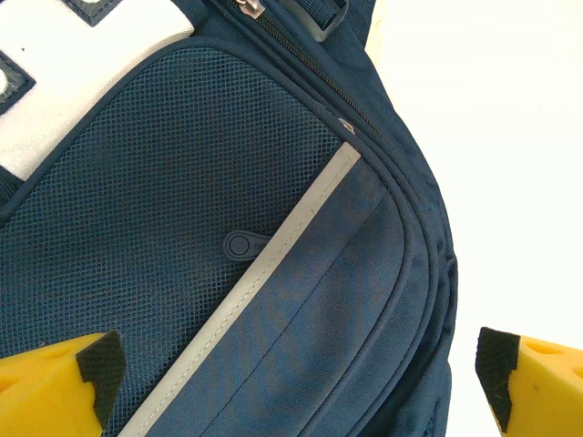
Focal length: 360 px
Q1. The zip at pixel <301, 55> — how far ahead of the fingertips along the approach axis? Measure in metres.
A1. 0.129 metres

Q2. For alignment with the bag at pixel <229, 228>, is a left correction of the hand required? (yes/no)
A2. yes

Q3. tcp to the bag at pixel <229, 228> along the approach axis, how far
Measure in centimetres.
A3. 7.2 centimetres

